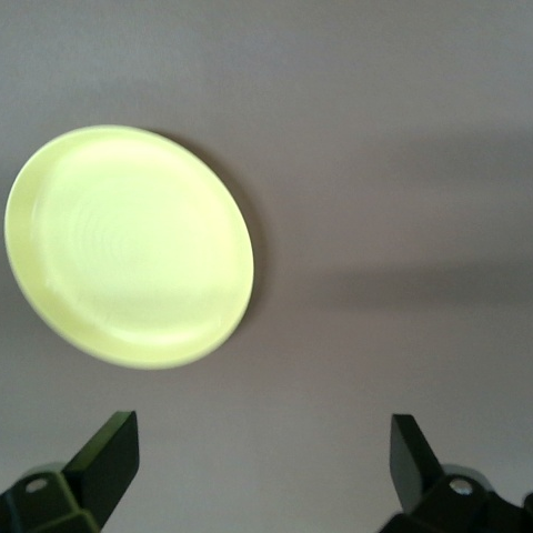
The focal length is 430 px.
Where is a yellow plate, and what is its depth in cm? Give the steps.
Pixel: (126, 235)
Edges: (35, 153), (223, 341)
Size in pixels = sqrt((223 - 35)^2 + (341 - 153)^2) = 266 px
True size ≈ 19.1 cm
Distance = focal length * true size / size in pixels = 430 * 19.1 / 266 = 30.9 cm
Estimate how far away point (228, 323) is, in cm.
33.1
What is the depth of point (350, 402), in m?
0.369
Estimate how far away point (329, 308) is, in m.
0.339
